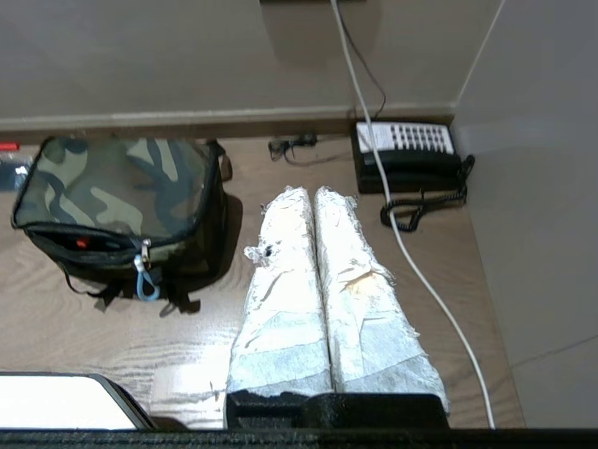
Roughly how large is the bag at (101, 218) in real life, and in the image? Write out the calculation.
True size ~ 34.6 cm
Edge pixels: (12, 217), (226, 220)
Apparent size = sqrt((226 - 12)**2 + (220 - 217)**2) = 214 px
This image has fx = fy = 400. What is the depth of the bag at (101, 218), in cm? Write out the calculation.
Distance from the camera = focal length * true size / apparent size = 400 * 34.6 / 214 = 64.7 cm
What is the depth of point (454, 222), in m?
0.804
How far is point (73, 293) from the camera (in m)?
0.764
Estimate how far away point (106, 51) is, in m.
0.733
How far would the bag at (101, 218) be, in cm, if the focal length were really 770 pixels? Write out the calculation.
Distance from the camera = focal length * true size / apparent size = 770 * 34.6 / 214 = 124.5 cm
